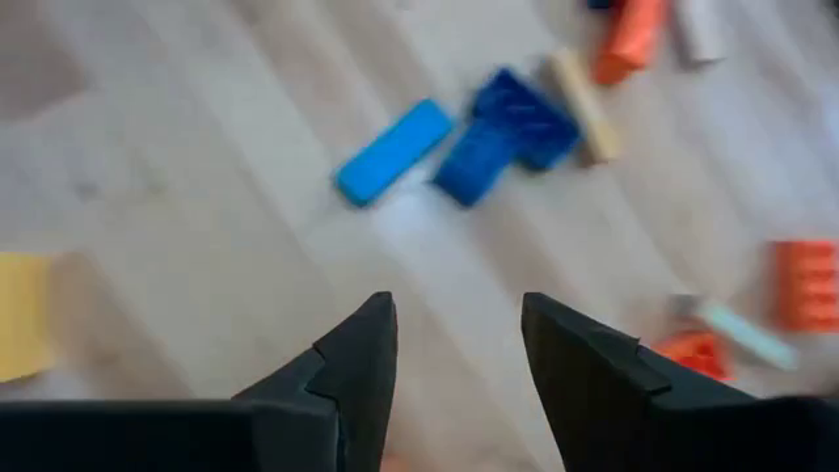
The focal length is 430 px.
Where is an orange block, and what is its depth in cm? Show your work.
Location: (805, 257)
Edge pixels: (806, 241), (806, 331)
Size in pixels = 331 − 241 = 90 px
True size ≈ 6.1 cm
Distance = focal length × true size / size in pixels = 430 × 6.1 / 90 = 29.1 cm
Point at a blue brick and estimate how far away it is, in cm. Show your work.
Location: (376, 165)
Edge pixels: (345, 194), (442, 110)
Size in pixels = √((442 − 345)² + (194 − 110)²) = 128 px
True size ≈ 7.8 cm
Distance = focal length × true size / size in pixels = 430 × 7.8 / 128 = 26.2 cm
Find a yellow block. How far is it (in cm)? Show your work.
Location: (24, 268)
Edge pixels: (26, 255), (26, 375)
Size in pixels = 375 − 255 = 120 px
True size ≈ 6.2 cm
Distance = focal length × true size / size in pixels = 430 × 6.2 / 120 = 22.2 cm
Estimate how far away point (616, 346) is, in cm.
7.4
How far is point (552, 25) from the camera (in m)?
0.29
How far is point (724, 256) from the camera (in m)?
0.30
